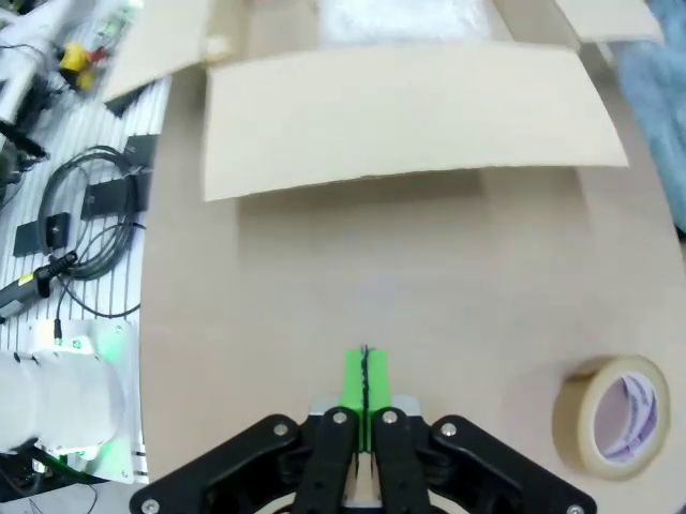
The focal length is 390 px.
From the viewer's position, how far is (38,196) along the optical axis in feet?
2.096

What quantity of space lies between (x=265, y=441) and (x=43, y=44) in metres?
1.169

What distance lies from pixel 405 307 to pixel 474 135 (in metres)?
0.150

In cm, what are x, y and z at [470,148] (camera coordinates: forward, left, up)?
(24.0, -9.1, 7.9)

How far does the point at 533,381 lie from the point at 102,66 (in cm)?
98.7

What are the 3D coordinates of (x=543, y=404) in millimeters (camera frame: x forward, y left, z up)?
(276, -174, -113)

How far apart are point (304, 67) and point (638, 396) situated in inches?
15.14

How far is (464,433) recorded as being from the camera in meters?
0.094

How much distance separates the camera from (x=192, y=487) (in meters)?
0.074

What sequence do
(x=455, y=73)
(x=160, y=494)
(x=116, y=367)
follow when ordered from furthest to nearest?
(x=116, y=367), (x=455, y=73), (x=160, y=494)

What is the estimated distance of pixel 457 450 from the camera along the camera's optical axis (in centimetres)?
8.9

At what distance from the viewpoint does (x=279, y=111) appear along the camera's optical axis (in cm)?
27.5

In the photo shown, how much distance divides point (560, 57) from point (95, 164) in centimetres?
74.1

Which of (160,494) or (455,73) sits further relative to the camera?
(455,73)

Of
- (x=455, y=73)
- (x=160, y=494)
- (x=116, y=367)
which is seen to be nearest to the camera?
(x=160, y=494)

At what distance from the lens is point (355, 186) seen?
1.171 ft

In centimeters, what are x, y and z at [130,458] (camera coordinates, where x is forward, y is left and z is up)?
(42.0, 26.6, -25.0)

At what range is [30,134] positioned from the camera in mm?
664

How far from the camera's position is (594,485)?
0.244 metres

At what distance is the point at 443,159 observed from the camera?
0.241 meters

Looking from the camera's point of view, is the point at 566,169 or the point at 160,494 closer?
the point at 160,494

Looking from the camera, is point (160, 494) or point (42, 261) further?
point (42, 261)

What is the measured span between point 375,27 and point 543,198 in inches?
11.10
